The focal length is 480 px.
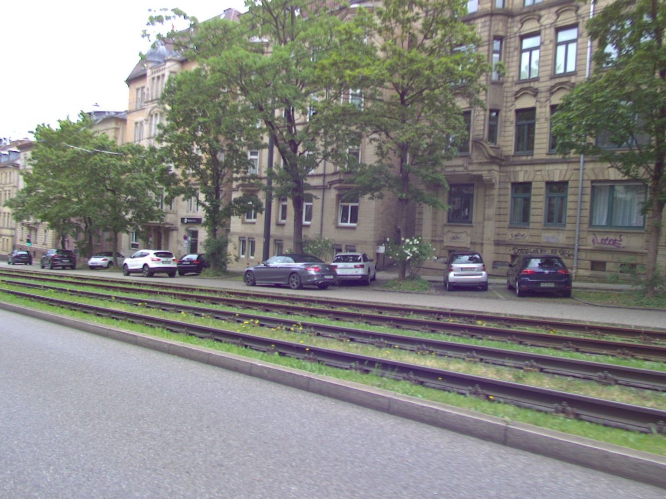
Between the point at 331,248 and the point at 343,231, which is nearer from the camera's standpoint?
the point at 331,248

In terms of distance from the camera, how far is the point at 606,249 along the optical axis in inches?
790

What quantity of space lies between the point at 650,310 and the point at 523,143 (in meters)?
13.3

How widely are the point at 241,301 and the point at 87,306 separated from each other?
3944 mm

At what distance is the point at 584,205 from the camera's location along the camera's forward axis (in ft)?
67.8

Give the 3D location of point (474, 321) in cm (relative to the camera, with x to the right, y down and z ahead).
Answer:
(277, 138, 949)

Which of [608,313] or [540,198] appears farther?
[540,198]

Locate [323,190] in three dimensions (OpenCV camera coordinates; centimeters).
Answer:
(-60, -370, 3088)

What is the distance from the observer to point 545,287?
1599 centimetres

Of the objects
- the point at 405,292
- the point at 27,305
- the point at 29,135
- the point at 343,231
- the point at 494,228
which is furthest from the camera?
the point at 29,135

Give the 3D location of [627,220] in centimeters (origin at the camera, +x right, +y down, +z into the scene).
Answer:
(1236, -117, 2014)

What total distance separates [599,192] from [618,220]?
1.45 metres

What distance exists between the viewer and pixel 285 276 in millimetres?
19207

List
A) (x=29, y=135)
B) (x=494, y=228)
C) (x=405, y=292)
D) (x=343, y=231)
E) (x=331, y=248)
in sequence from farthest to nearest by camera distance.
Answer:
(x=29, y=135) → (x=343, y=231) → (x=331, y=248) → (x=494, y=228) → (x=405, y=292)

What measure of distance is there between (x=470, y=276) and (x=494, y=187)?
20.1ft

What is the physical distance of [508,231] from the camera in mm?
22932

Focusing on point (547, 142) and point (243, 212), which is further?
point (243, 212)

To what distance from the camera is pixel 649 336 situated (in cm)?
754

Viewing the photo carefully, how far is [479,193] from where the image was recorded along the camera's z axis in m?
23.9

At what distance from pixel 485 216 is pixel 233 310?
51.4 feet

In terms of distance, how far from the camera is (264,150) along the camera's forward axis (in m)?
29.9

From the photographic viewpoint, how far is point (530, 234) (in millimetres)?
22214

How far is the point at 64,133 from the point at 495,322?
43473 millimetres
